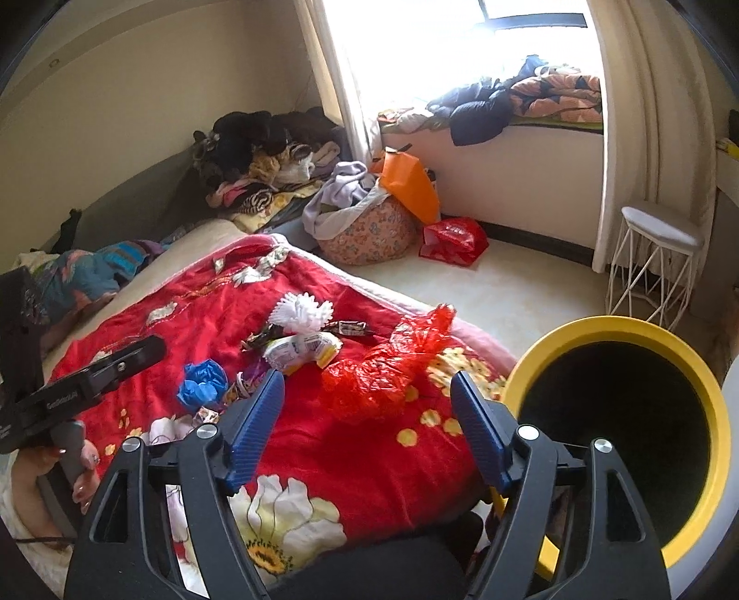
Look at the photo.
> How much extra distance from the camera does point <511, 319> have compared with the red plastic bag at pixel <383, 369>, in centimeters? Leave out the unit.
75.4
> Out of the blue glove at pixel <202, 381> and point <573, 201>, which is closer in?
blue glove at pixel <202, 381>
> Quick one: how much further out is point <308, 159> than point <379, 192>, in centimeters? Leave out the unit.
20.8
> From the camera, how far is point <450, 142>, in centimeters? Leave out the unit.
129.4
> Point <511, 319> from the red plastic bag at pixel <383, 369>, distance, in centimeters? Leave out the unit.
92.3
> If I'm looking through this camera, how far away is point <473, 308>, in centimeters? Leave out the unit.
108.3
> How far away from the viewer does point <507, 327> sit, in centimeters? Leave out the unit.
95.4
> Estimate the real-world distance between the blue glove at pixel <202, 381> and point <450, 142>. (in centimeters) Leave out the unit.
152.6
